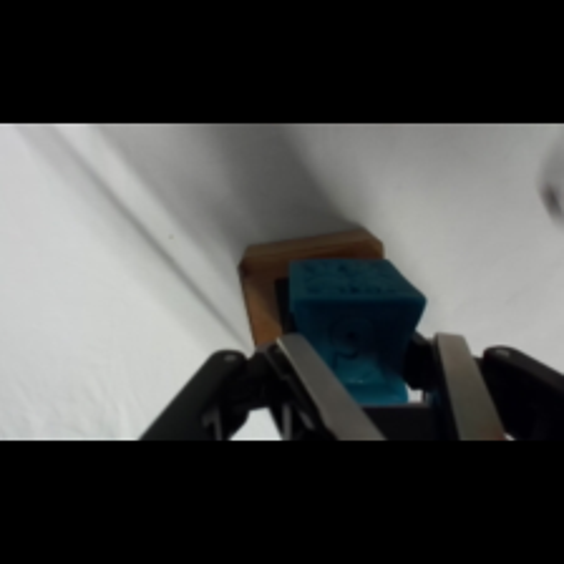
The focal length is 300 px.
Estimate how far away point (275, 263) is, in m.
0.183
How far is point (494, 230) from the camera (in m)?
0.210
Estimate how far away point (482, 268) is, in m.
0.220
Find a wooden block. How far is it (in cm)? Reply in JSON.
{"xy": [260, 268], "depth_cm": 18.3}
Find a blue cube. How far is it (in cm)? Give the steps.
Position in the image: (361, 318)
Opposite edges: (303, 332), (411, 332)
Size in pixels = 411 - 303 = 108 px
Actual size ≈ 4.4 cm
Distance from the camera = focal length * actual size / size in pixels = 300 * 4.4 / 108 = 12.2 cm
